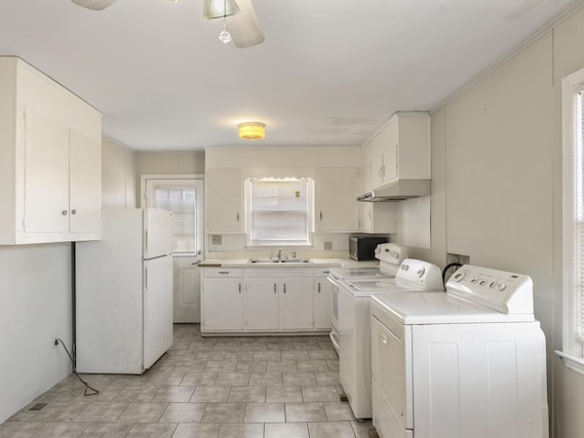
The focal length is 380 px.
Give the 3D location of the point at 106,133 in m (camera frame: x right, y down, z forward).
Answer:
(-2.10, -0.96, 4.22)

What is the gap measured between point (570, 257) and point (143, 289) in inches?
126

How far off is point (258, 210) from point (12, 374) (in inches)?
128

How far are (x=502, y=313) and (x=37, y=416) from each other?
3152 millimetres

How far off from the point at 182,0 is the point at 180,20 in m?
0.19

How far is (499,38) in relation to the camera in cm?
217

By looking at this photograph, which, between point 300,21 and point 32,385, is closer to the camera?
point 300,21

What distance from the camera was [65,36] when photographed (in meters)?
2.04

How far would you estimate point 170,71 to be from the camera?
8.25 ft

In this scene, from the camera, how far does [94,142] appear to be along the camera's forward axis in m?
3.32

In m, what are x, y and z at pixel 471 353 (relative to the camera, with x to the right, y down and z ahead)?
(0.87, 0.65, 1.86)

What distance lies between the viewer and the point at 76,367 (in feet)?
11.4

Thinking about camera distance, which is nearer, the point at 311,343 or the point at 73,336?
the point at 73,336

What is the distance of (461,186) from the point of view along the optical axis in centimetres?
297

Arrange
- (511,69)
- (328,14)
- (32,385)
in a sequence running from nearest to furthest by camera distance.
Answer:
(328,14)
(511,69)
(32,385)

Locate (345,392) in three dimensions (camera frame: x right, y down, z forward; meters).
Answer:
(0.43, 1.39, 3.05)

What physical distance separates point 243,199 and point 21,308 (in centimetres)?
275

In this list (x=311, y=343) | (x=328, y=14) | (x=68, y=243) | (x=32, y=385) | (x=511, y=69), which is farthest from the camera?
(x=311, y=343)

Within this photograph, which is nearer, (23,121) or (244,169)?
(23,121)

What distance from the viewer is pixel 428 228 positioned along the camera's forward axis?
11.7 ft

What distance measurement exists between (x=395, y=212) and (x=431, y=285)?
5.86ft

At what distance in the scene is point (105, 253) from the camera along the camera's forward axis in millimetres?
3482

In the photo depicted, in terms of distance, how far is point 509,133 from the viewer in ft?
7.79
